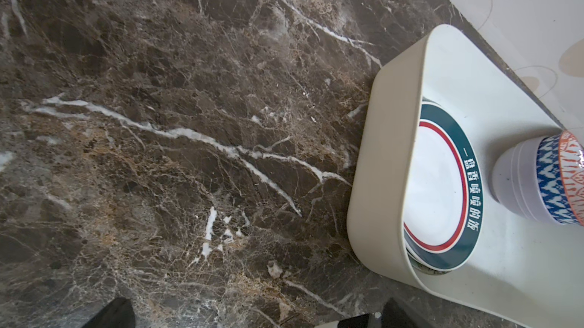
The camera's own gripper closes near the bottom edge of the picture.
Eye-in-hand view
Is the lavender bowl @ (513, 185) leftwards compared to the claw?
Nope.

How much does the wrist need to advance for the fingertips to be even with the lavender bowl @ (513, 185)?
23 cm.

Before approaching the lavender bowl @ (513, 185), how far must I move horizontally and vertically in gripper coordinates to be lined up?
Right 35 cm / down 9 cm.

